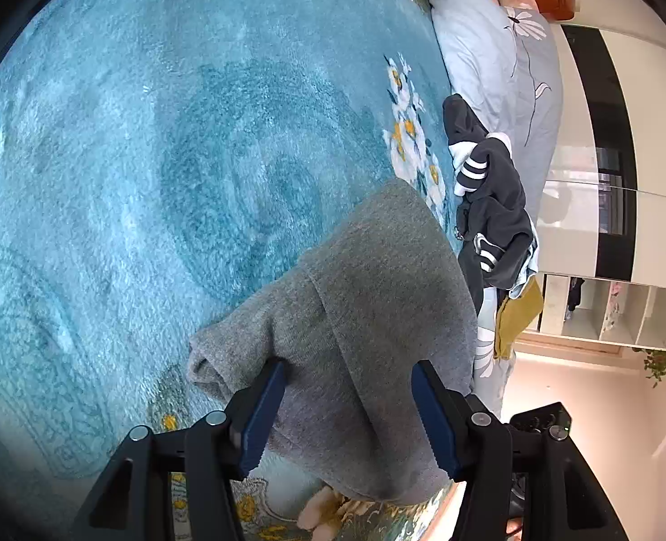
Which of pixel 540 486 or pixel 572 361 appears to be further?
pixel 572 361

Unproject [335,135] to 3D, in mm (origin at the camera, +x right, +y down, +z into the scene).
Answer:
(1, -98, 186)

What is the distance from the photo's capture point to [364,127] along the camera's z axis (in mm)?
216

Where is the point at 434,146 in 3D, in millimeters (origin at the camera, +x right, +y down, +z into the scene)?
(136, -171, 336)

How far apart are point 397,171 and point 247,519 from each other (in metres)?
0.32

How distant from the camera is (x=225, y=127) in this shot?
12.1 centimetres

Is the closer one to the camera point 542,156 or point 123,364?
point 123,364

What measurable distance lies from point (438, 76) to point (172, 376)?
1.694 feet

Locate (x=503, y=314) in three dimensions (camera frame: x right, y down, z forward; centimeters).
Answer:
(36.4, 8.8, 51.0)

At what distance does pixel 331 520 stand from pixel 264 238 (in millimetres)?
270

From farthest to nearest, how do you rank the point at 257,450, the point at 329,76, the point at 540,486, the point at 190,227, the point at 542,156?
the point at 542,156
the point at 329,76
the point at 190,227
the point at 257,450
the point at 540,486

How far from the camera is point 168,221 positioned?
0.337ft

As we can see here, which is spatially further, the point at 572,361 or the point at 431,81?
the point at 572,361

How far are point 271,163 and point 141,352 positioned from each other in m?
0.12

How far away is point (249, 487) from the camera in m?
0.13

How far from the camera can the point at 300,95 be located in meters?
0.16

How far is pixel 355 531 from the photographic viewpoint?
0.751ft

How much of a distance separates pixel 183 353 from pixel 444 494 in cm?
92.2

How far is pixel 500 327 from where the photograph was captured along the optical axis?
52.2cm

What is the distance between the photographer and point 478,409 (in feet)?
0.24

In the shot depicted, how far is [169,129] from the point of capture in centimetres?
9.8

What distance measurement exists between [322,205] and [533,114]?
0.86m

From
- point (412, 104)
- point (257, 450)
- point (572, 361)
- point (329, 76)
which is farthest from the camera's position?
point (572, 361)
